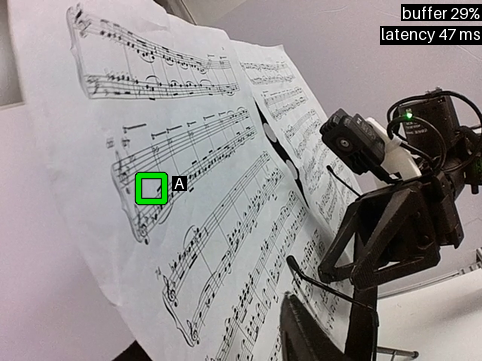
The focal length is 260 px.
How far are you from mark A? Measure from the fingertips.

5.8 centimetres

